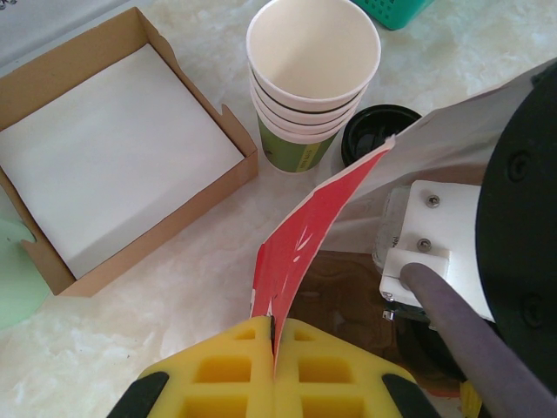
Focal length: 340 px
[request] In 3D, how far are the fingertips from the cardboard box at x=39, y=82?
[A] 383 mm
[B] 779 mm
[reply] [A]
